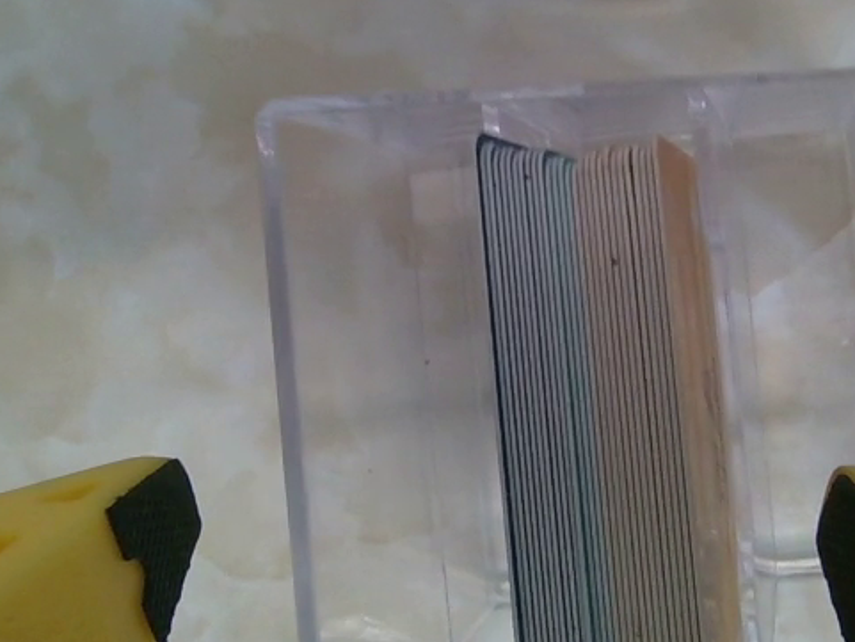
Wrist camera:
1. On which side, left or right, of the fingers is the credit cards at pixel (608,399)?
Right
